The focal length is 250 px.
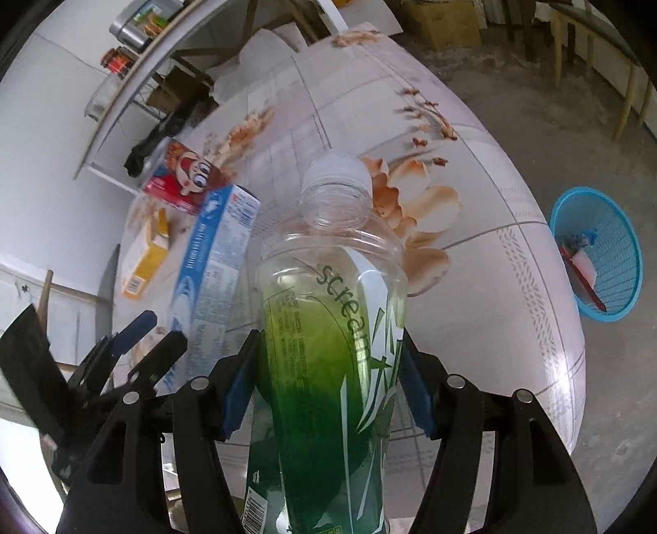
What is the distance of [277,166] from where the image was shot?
0.233m

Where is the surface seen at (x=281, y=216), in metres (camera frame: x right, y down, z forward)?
(-0.038, -0.046, 0.208)

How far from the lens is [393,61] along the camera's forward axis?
21.2 centimetres

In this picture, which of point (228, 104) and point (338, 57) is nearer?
point (338, 57)

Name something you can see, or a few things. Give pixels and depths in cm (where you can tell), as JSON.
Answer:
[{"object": "blue mesh wastebasket", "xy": [595, 259]}, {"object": "flower-print table", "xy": [492, 287], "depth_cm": 11.5}]

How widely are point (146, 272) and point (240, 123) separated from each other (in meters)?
0.260

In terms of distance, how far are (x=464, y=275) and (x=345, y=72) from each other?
0.270 m

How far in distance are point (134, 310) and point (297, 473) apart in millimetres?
388

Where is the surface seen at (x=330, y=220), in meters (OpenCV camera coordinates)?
(0.002, -0.021, 0.106)

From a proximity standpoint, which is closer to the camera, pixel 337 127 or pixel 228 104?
pixel 337 127

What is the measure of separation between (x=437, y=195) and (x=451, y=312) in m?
0.073

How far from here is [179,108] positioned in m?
0.790

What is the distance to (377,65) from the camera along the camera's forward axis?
0.216 m

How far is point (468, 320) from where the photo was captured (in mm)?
118

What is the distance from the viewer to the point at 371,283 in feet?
0.311

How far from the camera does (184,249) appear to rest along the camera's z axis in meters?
0.278

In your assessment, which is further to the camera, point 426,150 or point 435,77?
point 435,77

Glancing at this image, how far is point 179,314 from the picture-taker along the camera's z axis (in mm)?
186
